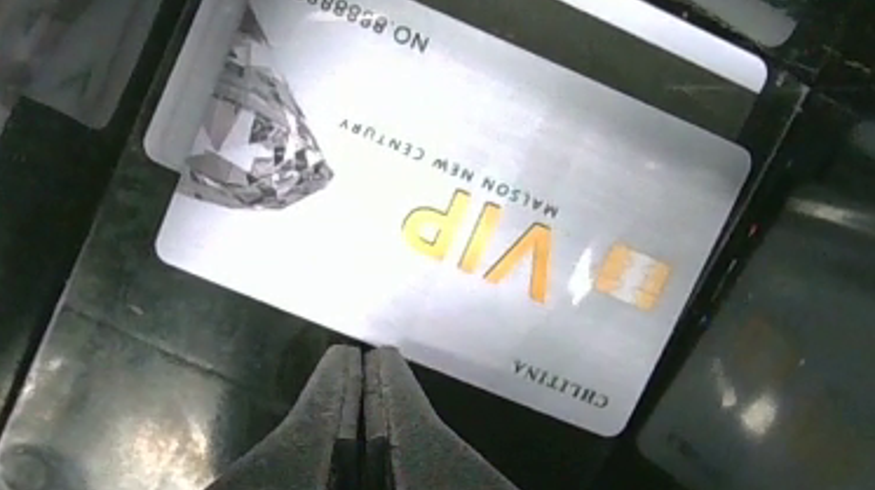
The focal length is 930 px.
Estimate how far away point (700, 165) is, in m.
0.15
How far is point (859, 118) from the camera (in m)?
0.13
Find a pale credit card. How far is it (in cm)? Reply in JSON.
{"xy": [404, 179], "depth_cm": 15.0}
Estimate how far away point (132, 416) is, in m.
0.16
